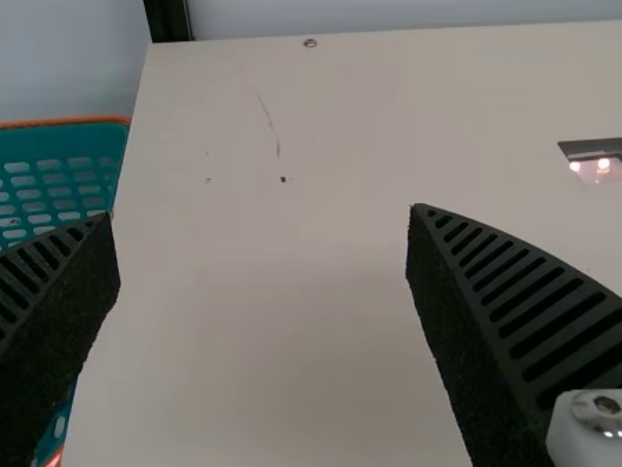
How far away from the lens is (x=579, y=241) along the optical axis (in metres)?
0.398

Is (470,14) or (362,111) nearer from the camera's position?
(362,111)

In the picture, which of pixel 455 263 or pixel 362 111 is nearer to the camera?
pixel 455 263

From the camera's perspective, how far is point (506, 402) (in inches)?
3.20

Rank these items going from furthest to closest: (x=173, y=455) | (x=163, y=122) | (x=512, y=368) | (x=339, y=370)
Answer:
(x=163, y=122), (x=339, y=370), (x=173, y=455), (x=512, y=368)

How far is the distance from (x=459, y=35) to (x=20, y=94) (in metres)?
0.510

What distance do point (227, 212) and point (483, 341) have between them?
0.327 metres

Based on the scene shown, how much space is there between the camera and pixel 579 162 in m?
0.449

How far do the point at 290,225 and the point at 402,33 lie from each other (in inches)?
11.44

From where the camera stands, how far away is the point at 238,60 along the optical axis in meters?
0.528

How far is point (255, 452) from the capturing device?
0.976 ft

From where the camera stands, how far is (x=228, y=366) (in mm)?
328

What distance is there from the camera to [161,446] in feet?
0.976

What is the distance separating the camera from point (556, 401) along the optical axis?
0.078 m

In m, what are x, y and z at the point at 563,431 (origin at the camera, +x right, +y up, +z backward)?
(0.032, -0.025, -0.069)

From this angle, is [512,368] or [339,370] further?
[339,370]

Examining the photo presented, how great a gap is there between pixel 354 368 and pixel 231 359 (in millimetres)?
75

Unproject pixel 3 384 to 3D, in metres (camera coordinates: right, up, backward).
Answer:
(-0.049, -0.024, -0.085)

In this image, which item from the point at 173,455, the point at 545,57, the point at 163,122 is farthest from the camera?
the point at 545,57

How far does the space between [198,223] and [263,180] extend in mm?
64

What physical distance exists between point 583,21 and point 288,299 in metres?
0.538

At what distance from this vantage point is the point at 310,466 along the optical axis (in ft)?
0.965

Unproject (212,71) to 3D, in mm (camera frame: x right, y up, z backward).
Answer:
(-96, 158, -517)
